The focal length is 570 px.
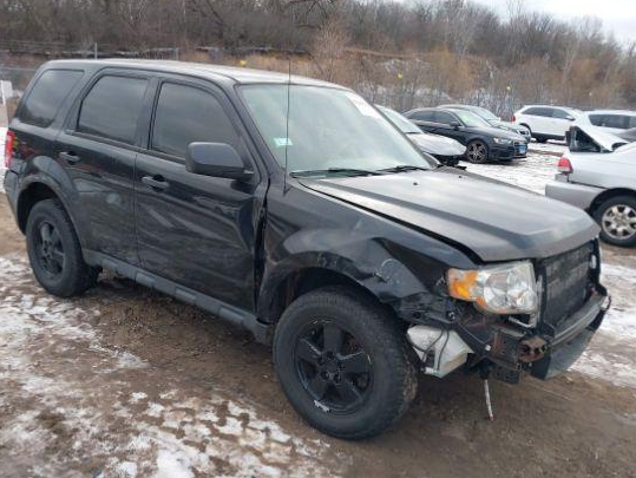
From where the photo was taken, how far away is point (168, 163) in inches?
147

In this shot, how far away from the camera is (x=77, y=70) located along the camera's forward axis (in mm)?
4565

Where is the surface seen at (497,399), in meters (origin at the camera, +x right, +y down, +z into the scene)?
(1.14, 1.02, 3.64)

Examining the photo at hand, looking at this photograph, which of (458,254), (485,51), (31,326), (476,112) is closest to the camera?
(458,254)

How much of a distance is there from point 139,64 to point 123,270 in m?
1.50

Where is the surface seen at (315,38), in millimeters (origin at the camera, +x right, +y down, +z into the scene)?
(-31, -2671, 7708)

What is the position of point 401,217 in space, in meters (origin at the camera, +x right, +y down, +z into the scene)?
(0.42, -0.11, 2.88)

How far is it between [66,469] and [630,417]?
3.27m

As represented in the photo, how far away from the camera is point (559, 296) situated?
10.0ft

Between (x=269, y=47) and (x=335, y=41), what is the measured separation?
5967 millimetres

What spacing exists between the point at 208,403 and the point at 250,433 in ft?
1.29

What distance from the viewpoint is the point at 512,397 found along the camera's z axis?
12.1 feet

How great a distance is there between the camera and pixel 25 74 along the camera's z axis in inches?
929

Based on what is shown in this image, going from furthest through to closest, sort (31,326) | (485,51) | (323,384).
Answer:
(485,51) → (31,326) → (323,384)

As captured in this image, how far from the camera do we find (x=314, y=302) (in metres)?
3.04

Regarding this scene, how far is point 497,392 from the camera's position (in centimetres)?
373

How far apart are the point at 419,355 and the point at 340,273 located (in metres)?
0.58

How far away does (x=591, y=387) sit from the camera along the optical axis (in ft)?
12.8

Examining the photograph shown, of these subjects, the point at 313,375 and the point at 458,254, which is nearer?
the point at 458,254

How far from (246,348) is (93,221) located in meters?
1.48

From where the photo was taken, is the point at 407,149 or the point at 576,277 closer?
the point at 576,277

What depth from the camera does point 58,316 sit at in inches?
173
